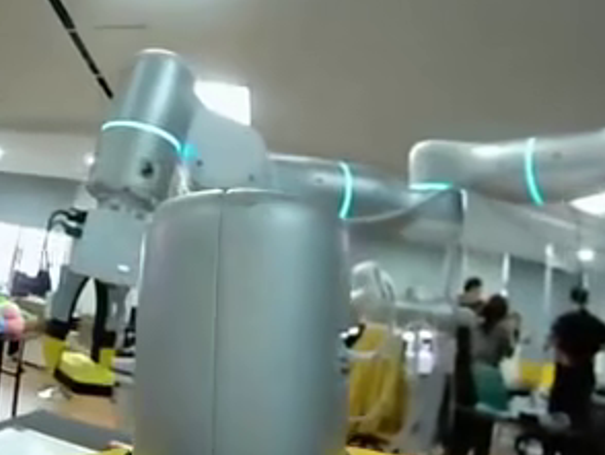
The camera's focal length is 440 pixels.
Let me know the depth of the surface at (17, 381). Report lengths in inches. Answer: 84.7 in.
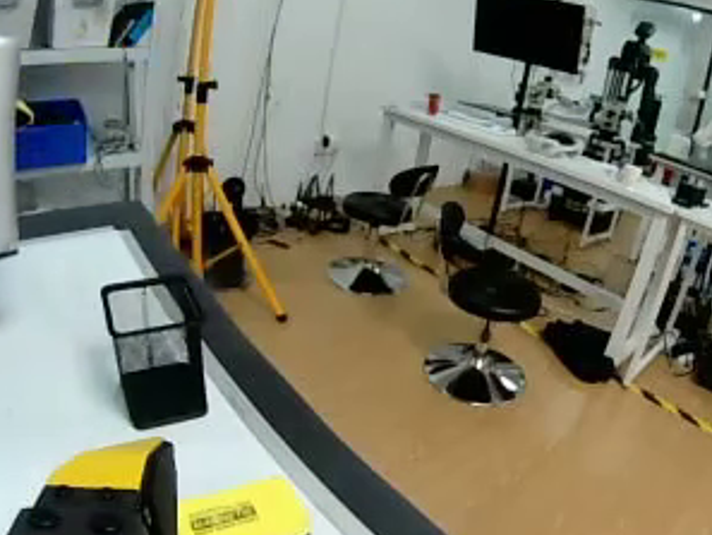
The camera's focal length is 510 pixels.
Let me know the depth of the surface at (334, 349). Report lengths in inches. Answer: 74.1 in.
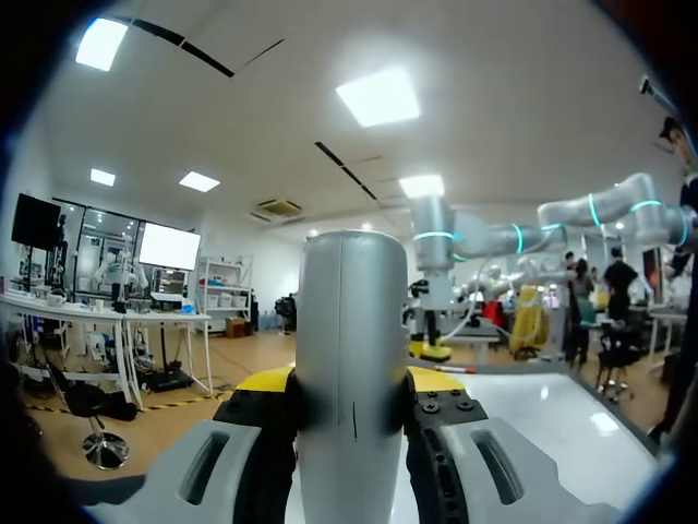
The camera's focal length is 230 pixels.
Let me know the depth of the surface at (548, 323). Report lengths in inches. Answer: 99.0 in.
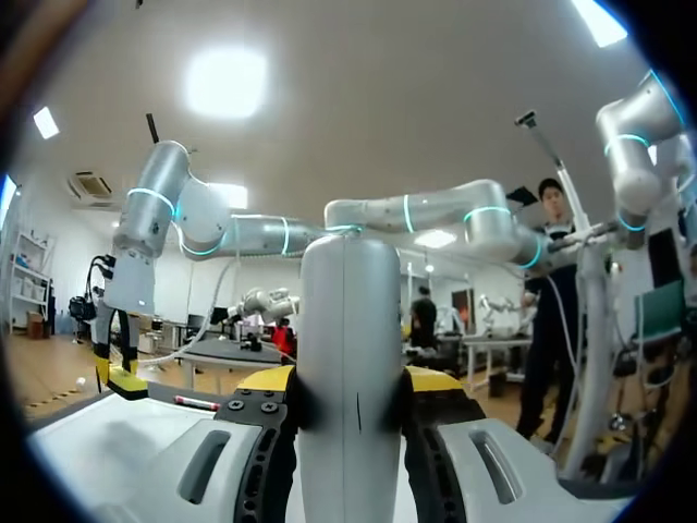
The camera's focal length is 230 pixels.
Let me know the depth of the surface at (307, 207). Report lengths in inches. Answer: 129.3 in.
